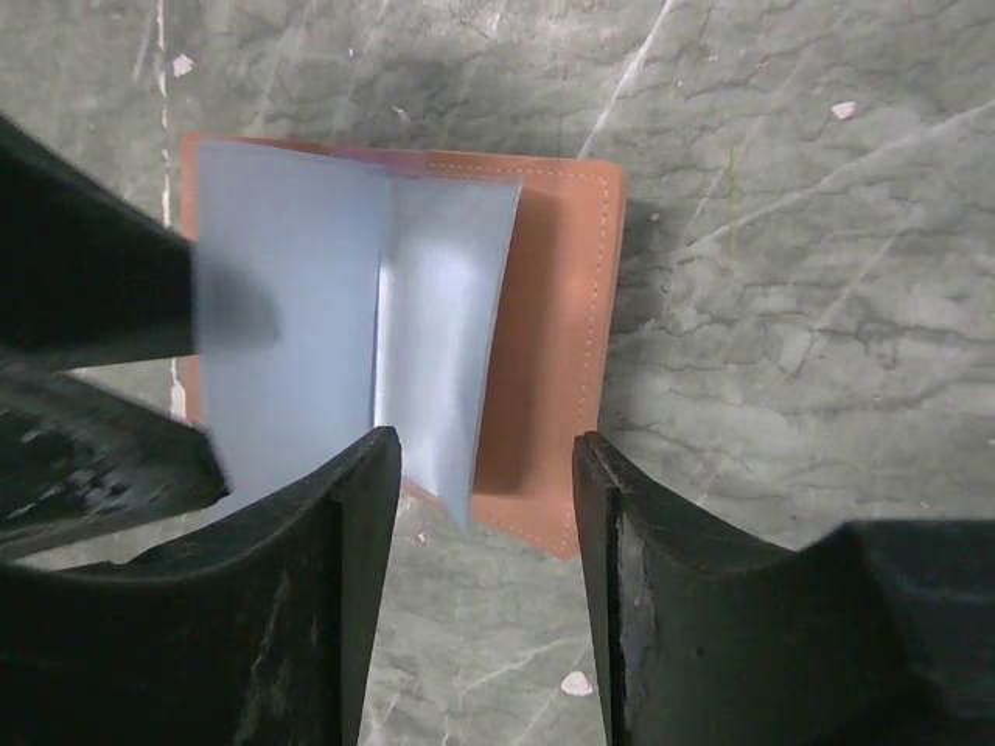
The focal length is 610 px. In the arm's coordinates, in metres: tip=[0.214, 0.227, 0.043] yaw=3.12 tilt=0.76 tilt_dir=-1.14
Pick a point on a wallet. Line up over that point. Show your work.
Wallet: pixel (488, 420)
Going straight down, the gripper lands at: (520, 420)
Error right in the picture ≈ -0.010 m
Error up in the picture ≈ -0.002 m
Picture right, in the arm's axes = (cos(yaw), sin(yaw)) = (cos(3.12), sin(3.12)) = (-1.000, 0.022)
Picture up, in the arm's axes = (-sin(yaw), cos(yaw)) = (-0.022, -1.000)
Move = error right × picture right + error up × picture up = -0.010 × (-1.000, 0.022) + (-0.002) × (-0.022, -1.000) = (0.010, 0.002) m
New position = tip + move = (0.214, 0.227) + (0.010, 0.002) = (0.224, 0.229) m
Distance to move = √(0.010² + 0.002²) = 0.010 m
Already lined up (within 0.02 m)? 0.010 < 0.02, so yes
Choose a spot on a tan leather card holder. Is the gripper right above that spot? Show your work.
Tan leather card holder: pixel (557, 294)
Going straight down, the gripper lands at: (520, 420)
Error right in the picture ≈ 0.011 m
Error up in the picture ≈ 0.033 m
Picture right, in the arm's axes = (cos(yaw), sin(yaw)) = (cos(3.12), sin(3.12)) = (-1.000, 0.022)
Picture up, in the arm's axes = (-sin(yaw), cos(yaw)) = (-0.022, -1.000)
Move = error right × picture right + error up × picture up = 0.011 × (-1.000, 0.022) + 0.033 × (-0.022, -1.000) = (-0.012, -0.033) m
New position = tip + move = (0.214, 0.227) + (-0.012, -0.033) = (0.202, 0.194) m
Distance to move = √((-0.012)² + (-0.033)²) = 0.035 m
Lined up (within 0.02 m)? 0.035 ≥ 0.02, so no
